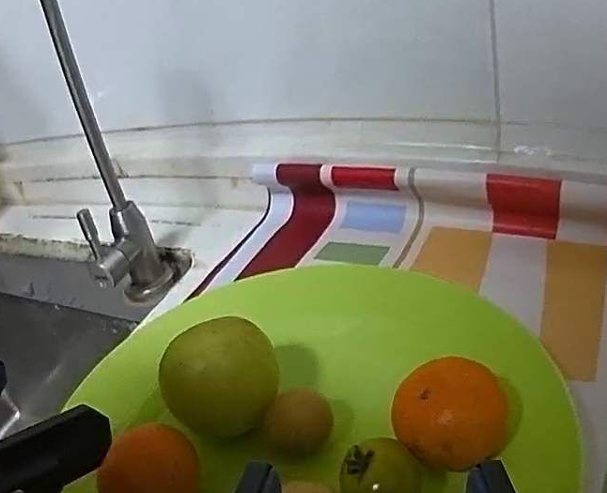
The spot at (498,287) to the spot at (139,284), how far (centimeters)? 23.3 cm.
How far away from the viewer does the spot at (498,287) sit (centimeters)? 29.1 cm.
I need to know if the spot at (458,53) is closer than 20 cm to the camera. No.
